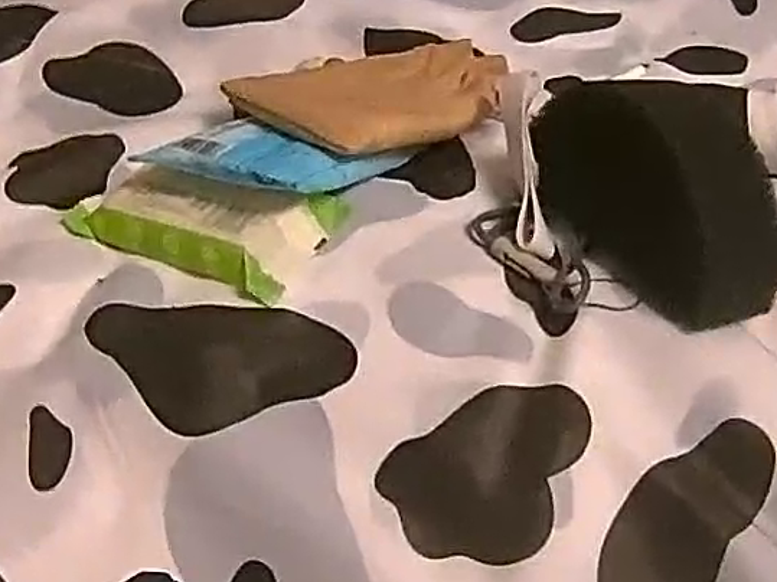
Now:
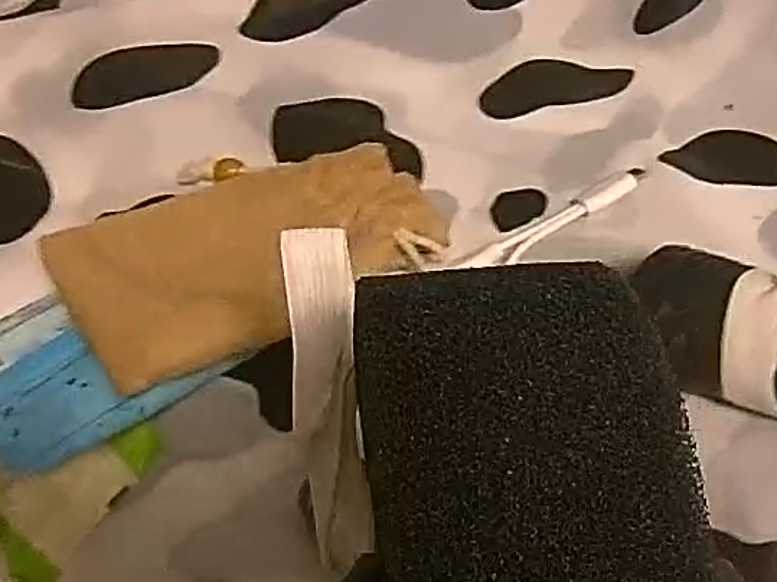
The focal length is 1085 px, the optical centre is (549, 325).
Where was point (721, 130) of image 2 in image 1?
[692, 45]
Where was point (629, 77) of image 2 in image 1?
[618, 17]
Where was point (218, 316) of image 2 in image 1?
[393, 119]
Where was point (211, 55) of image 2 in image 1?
out of view
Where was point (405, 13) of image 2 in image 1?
out of view
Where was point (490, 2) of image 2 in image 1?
out of view
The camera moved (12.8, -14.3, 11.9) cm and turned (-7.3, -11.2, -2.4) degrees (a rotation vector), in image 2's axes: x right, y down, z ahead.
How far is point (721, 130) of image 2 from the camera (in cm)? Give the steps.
In image 1: (692, 45)
Lens distortion: too large to triangulate
Estimated depth: about 40.9 cm
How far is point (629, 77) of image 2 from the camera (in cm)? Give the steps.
In image 1: (618, 17)
Lens distortion: too large to triangulate
Estimated depth: about 43.5 cm
